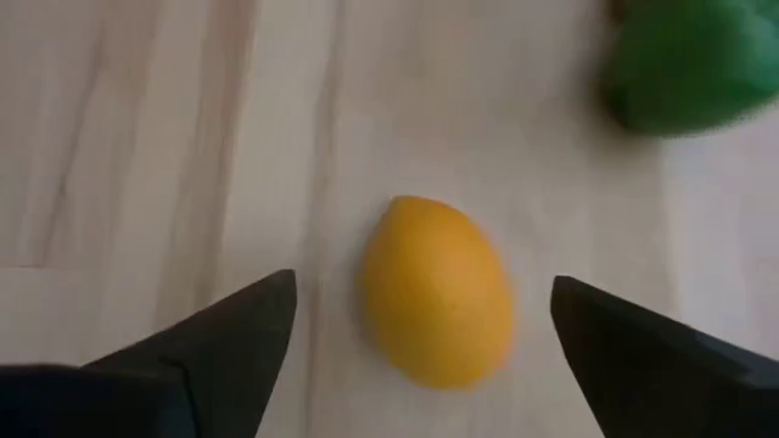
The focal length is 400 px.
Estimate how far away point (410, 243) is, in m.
0.146
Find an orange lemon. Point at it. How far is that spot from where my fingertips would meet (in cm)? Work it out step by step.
Where the fingertips would meet: pixel (431, 288), depth ≈ 10.9 cm
Orange lemon: pixel (436, 290), depth ≈ 14.1 cm
Forward = object depth - fingertip depth = 14.1 - 10.9 = 3.2 cm
Right of the fingertips ≈ 0.5 cm
Down from the fingertips ≈ 0.6 cm
Total distance = sqrt(forward^2 + right^2 + down^2) = sqrt(3.2^2 + 0.5^2 + 0.6^2) = 3.3 cm
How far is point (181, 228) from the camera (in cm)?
18.1
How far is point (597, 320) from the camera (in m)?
0.086
